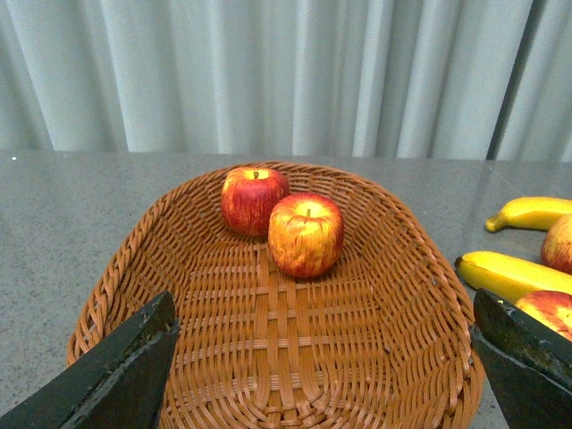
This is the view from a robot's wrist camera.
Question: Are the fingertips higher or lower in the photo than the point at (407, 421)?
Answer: Higher.

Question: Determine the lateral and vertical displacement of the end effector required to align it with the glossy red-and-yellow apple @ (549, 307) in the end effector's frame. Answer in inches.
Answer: Right 6.6 inches, down 3.9 inches.

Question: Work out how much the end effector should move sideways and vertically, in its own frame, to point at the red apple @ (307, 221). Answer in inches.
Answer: Right 0.4 inches, down 3.1 inches.

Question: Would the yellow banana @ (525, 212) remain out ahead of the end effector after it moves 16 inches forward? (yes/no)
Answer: No.

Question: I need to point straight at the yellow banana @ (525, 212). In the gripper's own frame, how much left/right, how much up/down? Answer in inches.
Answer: Right 10.8 inches, down 5.2 inches.

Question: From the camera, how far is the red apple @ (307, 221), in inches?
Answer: 11.5 inches.

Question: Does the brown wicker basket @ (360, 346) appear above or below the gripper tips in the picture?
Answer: Below.

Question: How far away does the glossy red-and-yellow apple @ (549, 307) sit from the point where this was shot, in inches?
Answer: 9.3 inches.

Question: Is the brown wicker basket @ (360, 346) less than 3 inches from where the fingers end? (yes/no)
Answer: No.

